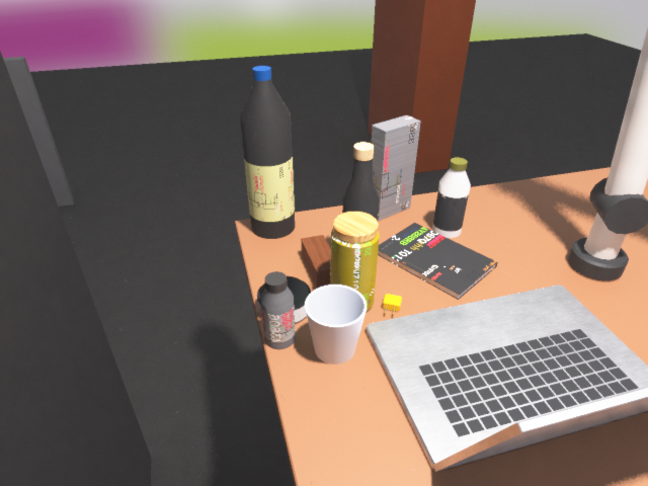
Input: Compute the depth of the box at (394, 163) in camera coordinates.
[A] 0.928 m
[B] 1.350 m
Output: [A]
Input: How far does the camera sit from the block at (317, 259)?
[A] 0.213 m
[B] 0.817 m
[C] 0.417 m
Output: [B]
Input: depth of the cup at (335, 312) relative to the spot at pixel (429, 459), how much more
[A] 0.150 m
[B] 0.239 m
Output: [A]
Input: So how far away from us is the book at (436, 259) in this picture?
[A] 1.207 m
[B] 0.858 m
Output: [B]
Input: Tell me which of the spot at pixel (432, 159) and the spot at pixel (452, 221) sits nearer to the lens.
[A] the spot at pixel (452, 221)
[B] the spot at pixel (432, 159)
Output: [A]
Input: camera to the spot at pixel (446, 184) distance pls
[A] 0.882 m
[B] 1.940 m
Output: [A]
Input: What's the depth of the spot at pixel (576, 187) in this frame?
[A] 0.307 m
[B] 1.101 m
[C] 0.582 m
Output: [B]
